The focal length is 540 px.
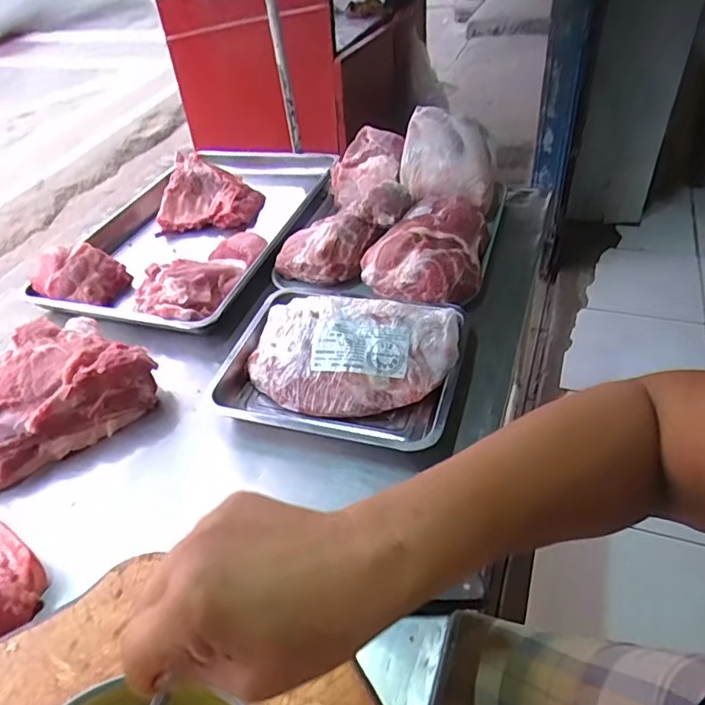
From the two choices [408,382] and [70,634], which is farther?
[408,382]

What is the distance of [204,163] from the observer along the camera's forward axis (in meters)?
1.125

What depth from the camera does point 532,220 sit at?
986 mm

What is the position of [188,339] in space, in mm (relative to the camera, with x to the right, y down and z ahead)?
(-260, -21, 863)

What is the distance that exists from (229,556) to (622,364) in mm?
1782

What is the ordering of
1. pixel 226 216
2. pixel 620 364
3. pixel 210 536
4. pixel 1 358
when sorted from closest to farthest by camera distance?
pixel 210 536
pixel 1 358
pixel 226 216
pixel 620 364

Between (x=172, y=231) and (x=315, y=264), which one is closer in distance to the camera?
(x=315, y=264)

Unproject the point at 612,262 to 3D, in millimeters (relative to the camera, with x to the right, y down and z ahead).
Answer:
(962, -332, 2007)

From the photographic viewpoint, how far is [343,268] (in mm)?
850

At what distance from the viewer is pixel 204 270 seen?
0.868 m

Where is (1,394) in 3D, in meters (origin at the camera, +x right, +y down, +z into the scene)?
(-0.436, 0.053, 0.673)

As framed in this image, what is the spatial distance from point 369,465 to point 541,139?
5.207ft

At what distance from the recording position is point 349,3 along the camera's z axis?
1998mm

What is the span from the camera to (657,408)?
324 millimetres

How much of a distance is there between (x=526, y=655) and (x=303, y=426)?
325mm

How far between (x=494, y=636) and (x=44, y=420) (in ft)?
1.881

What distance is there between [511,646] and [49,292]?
82.8cm

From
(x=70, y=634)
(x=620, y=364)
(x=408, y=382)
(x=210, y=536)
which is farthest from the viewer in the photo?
(x=620, y=364)

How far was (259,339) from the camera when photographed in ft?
2.465

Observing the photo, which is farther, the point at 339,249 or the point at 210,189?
the point at 210,189

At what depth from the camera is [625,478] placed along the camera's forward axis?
310 millimetres

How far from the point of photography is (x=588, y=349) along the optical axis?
173.3 centimetres

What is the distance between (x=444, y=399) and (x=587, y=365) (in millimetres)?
1254
